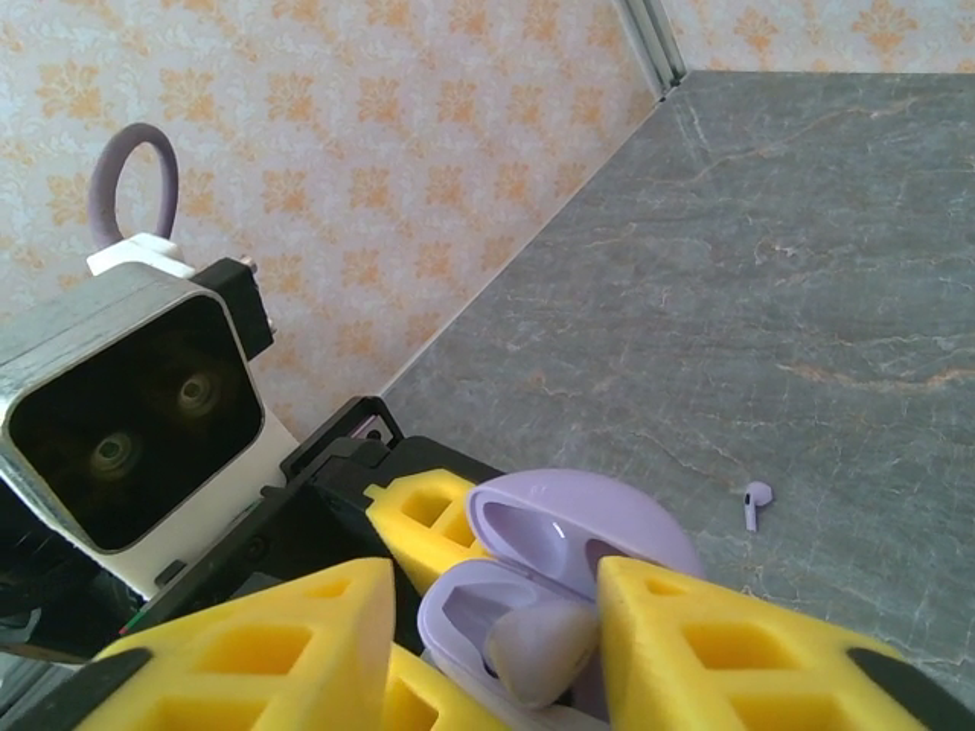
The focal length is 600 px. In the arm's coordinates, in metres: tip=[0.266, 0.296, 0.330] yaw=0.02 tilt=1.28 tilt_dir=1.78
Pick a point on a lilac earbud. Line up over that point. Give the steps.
Lilac earbud: at (756, 494)
Spot straight below the gripper: (521, 601)
Gap right in the picture ≈ 0.012 m
Gap up in the picture ≈ 0.167 m
Picture right, in the arm's axes = (cos(yaw), sin(yaw)) = (cos(0.02), sin(0.02)) = (1.000, 0.020)
Picture up, in the arm's axes = (-sin(yaw), cos(yaw)) = (-0.020, 1.000)
Move = gap right × picture right + gap up × picture up = 0.012 × (1.000, 0.020) + 0.167 × (-0.020, 1.000) = (0.009, 0.167) m
New position = tip + move = (0.266, 0.296) + (0.009, 0.167) = (0.275, 0.463) m
Length of the move = √(0.009² + 0.167²) = 0.167 m
Lined up before moving (within 0.02 m)? 0.167 ≥ 0.02, so no
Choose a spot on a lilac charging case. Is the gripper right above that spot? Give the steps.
Lilac charging case: at (546, 524)
Spot straight below the gripper: (521, 601)
Gap right in the picture ≈ 0.005 m
Gap up in the picture ≈ 0.013 m
Picture right, in the arm's axes = (cos(yaw), sin(yaw)) = (cos(0.02), sin(0.02)) = (1.000, 0.020)
Picture up, in the arm's axes = (-sin(yaw), cos(yaw)) = (-0.020, 1.000)
Move = gap right × picture right + gap up × picture up = 0.005 × (1.000, 0.020) + 0.013 × (-0.020, 1.000) = (0.005, 0.013) m
New position = tip + move = (0.266, 0.296) + (0.005, 0.013) = (0.271, 0.309) m
Length of the move = √(0.005² + 0.013²) = 0.014 m
Lined up (within 0.02 m)? 0.014 < 0.02, so yes
